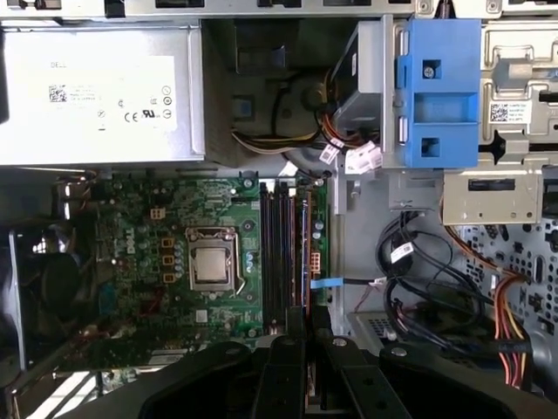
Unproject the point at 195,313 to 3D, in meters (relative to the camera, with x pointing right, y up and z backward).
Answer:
(-0.089, -0.106, -0.363)

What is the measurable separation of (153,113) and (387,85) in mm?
138

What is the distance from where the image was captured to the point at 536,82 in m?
0.201

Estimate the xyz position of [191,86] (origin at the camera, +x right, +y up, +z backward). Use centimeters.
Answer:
(-5.2, 7.4, -20.2)

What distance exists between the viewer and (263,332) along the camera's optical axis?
0.359 metres

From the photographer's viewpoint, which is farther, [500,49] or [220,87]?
[220,87]

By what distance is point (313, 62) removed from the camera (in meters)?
0.314

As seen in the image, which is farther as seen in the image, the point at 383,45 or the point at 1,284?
the point at 1,284

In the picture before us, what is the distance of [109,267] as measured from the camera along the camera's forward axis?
35.6cm

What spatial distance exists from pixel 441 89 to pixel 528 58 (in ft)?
0.195

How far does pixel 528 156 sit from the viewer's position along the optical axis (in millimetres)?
204

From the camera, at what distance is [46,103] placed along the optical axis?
20.2cm

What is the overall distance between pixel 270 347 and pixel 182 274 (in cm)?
26.3

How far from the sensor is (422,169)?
0.667ft

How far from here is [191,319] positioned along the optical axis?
36.4cm

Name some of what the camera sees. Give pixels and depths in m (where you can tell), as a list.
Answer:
- ram [306,244]
- processor socket [212,263]: 0.353 m
- blue drive bracket [435,97]: 0.197 m

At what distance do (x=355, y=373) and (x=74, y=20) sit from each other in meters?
0.226

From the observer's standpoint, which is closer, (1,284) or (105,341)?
(1,284)
